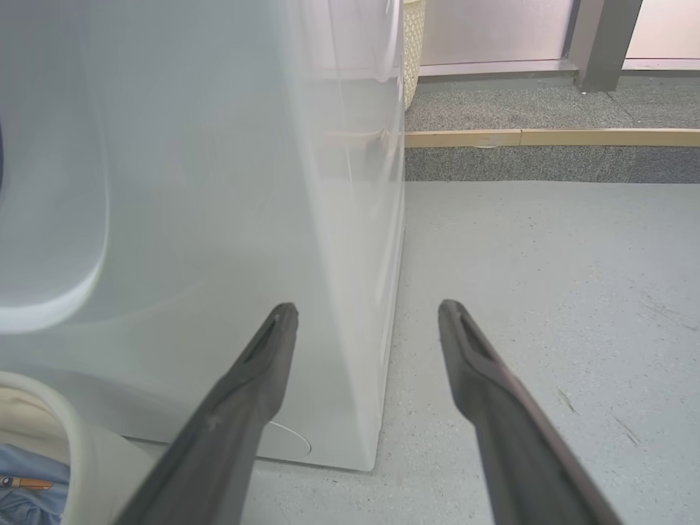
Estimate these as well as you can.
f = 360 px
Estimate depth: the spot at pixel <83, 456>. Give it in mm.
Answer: That's 219 mm.
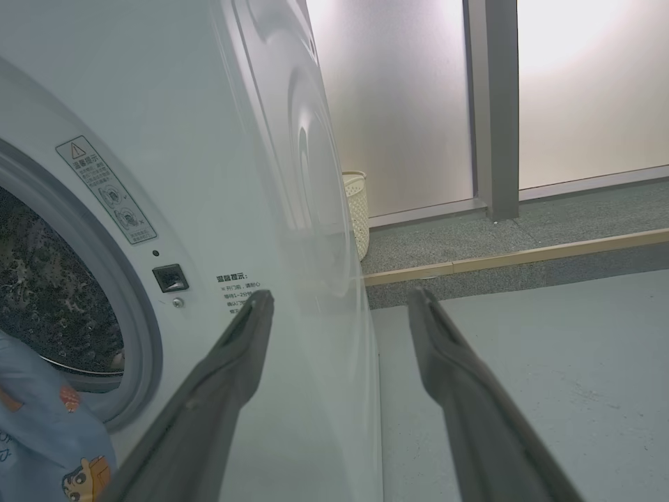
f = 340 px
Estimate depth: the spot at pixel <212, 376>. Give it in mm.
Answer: That's 73 mm.
